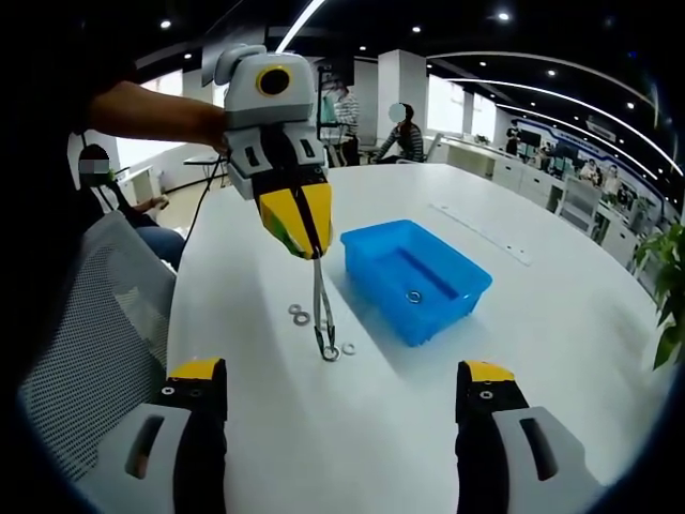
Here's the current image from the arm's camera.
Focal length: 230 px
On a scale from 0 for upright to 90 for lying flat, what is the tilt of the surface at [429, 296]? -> Approximately 90 degrees
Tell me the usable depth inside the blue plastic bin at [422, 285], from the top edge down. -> Approximately 5cm
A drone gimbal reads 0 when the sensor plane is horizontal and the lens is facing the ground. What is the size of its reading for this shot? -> Approximately 55 degrees
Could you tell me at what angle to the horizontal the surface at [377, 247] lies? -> Approximately 81 degrees
